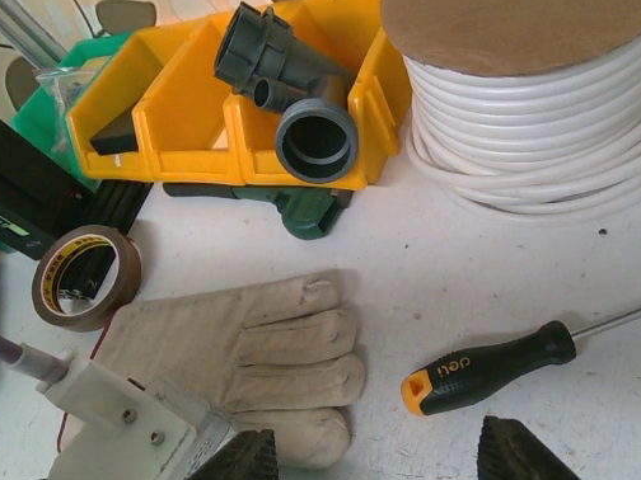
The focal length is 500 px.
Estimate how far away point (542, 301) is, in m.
0.30
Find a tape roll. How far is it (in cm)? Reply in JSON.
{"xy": [94, 235], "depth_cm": 45.7}
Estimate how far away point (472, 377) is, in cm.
26.5
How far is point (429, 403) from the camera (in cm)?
26.8
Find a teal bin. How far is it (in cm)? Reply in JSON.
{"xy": [34, 121], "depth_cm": 58.3}
